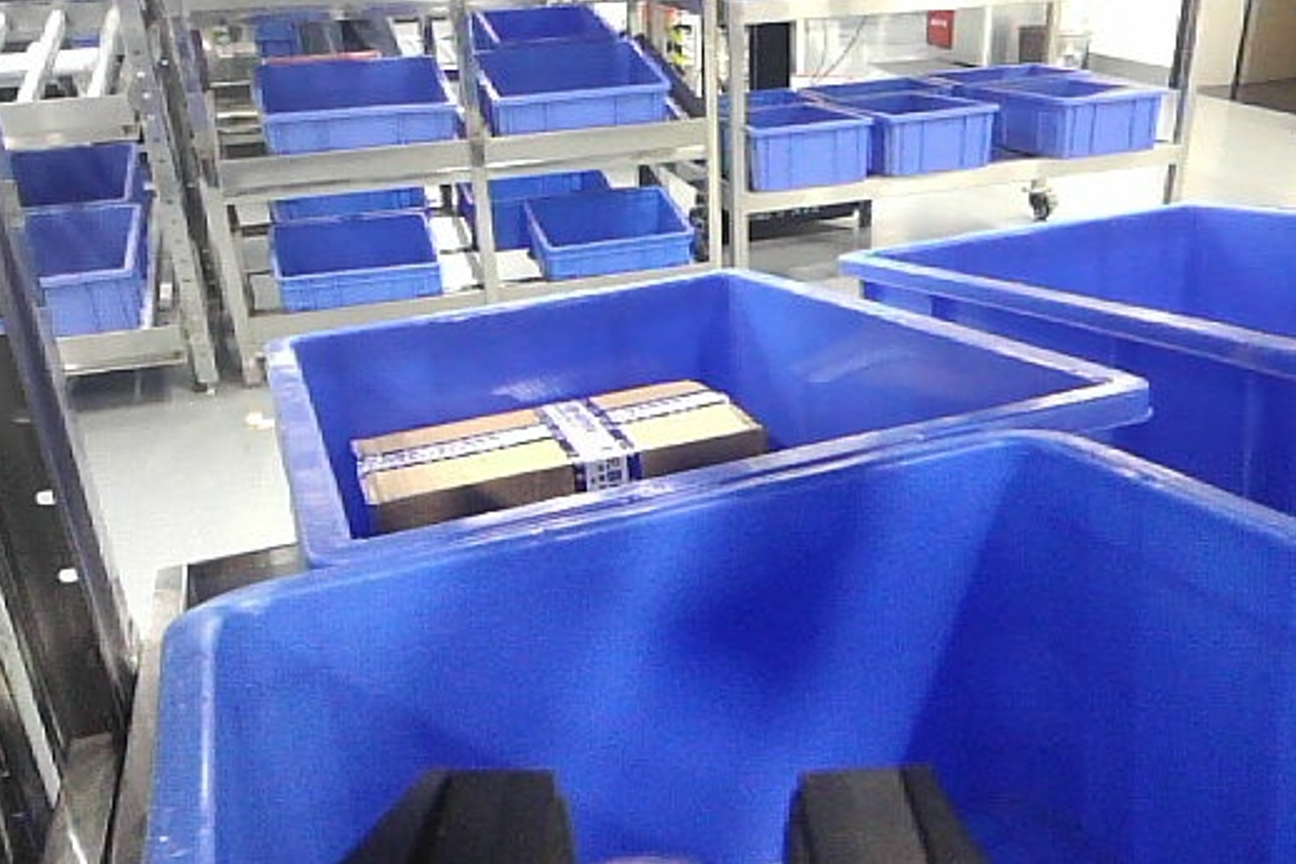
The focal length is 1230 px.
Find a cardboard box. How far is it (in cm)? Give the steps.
Position in the image: (485, 463)
Opposite edges: (363, 488), (743, 412)
Size in the image = √((743 − 363)² + (488 − 412)²) = 388 px
Physical size ≈ 24.2 cm
Distance from the camera = focal length × physical size / size in the image = 1230 × 24.2 / 388 = 76.7 cm
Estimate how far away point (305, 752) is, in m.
0.393
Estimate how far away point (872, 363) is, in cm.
70.3
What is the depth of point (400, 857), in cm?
9.7
